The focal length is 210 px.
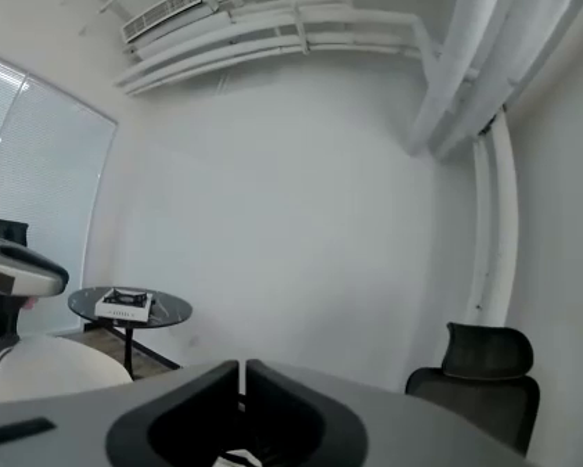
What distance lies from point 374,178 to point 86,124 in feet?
9.139

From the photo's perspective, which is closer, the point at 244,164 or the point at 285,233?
the point at 285,233

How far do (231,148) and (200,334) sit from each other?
1.597m

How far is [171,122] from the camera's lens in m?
1.936

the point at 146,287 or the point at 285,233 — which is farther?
the point at 146,287

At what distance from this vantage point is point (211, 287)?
150.8 centimetres

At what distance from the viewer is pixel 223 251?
154.2 centimetres

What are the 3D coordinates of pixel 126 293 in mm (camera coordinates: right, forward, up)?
(-929, 918, -333)

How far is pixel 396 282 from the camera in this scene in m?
1.304

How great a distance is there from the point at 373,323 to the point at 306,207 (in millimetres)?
886

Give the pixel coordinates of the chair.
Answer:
(485, 384)

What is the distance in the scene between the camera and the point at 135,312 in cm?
76.8

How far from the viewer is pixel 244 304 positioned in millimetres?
1440

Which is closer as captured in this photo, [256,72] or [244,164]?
[244,164]

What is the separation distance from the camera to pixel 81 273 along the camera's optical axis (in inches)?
58.83

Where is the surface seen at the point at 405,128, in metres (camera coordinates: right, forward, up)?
(0.863, 1.469, 0.776)

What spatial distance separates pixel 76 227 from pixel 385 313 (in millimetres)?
2875

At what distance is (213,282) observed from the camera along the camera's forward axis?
4.962 ft
